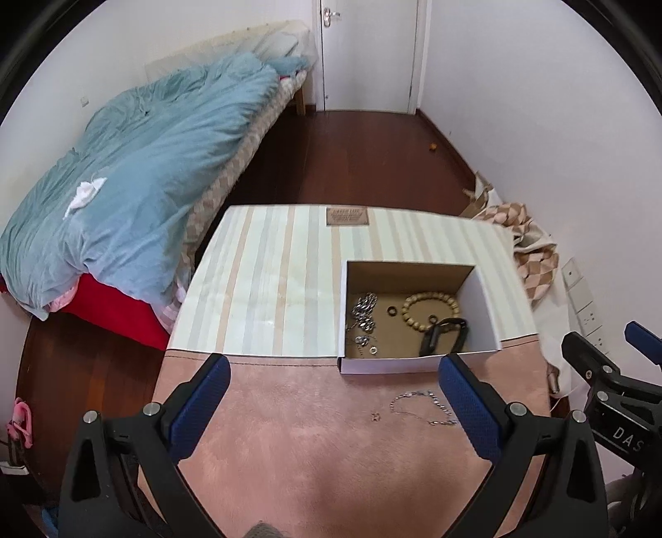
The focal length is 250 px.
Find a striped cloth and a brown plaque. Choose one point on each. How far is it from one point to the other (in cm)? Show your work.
Striped cloth: at (263, 294), depth ≈ 36.1 cm
Brown plaque: at (339, 215), depth ≈ 45.1 cm
Gap in the image plane ≈ 17.7 cm
Depth gap = 45.1 - 36.1 = 9.0 cm
Straight-line distance = sqrt(gap in the image plane^2 + depth gap^2) = sqrt(17.7^2 + 9.0^2) = 19.9 cm
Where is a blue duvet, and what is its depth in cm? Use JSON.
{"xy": [159, 140], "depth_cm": 42.1}
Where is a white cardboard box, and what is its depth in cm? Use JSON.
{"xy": [394, 281], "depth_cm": 33.1}
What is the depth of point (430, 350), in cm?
27.9
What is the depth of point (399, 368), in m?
0.268
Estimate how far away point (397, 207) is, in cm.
115.1
